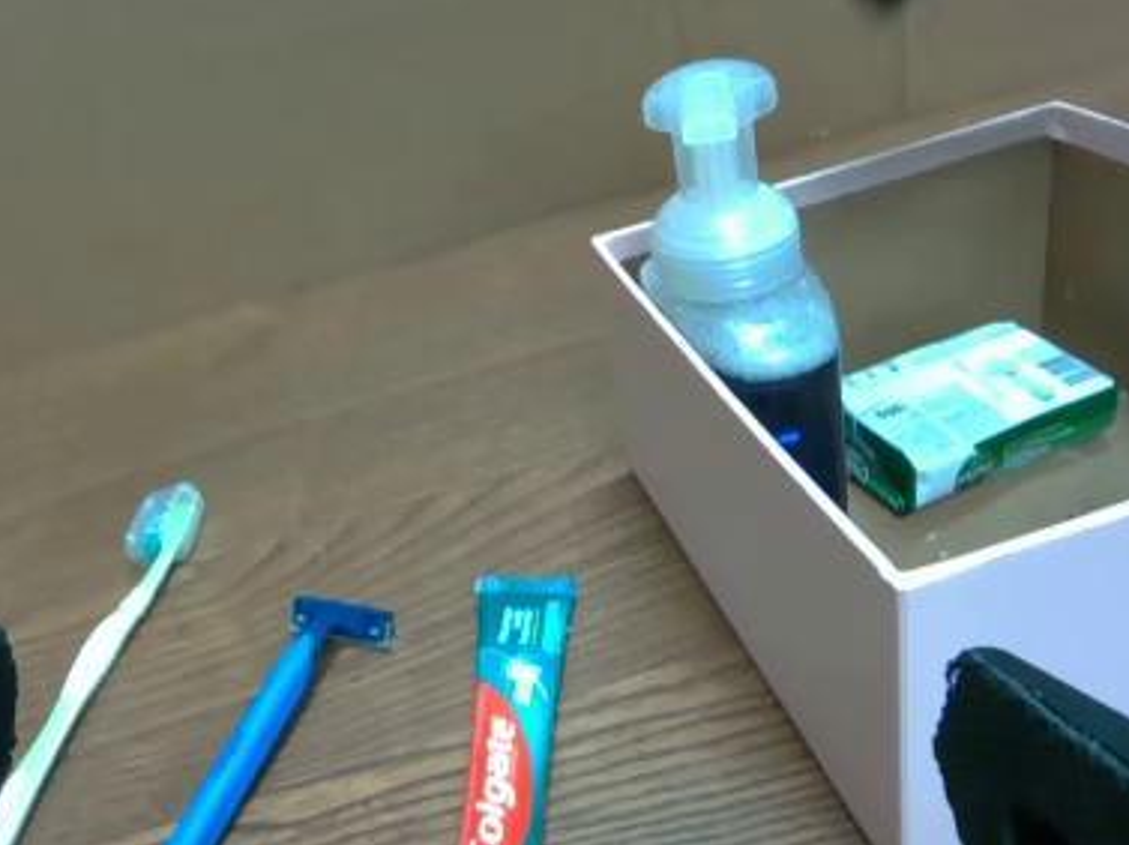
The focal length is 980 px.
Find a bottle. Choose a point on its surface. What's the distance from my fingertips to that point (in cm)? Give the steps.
Where the fingertips would meet: at (465, 684), depth ≈ 9.5 cm
Bottle: at (732, 286), depth ≈ 27.0 cm
Forward = object depth - fingertip depth = 27.0 - 9.5 = 17.5 cm
Right of the fingertips ≈ 7.2 cm
Down from the fingertips ≈ -4.9 cm
Distance = √(forward² + right² + down²) = √(17.5² + 7.2² + (-4.9)²) = 19.5 cm
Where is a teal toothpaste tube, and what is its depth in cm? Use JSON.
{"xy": [525, 603], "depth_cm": 33.2}
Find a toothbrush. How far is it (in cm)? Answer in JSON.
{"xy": [166, 519], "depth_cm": 41.3}
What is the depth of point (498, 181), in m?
0.61
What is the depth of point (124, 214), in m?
0.57
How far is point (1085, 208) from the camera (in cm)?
36.0
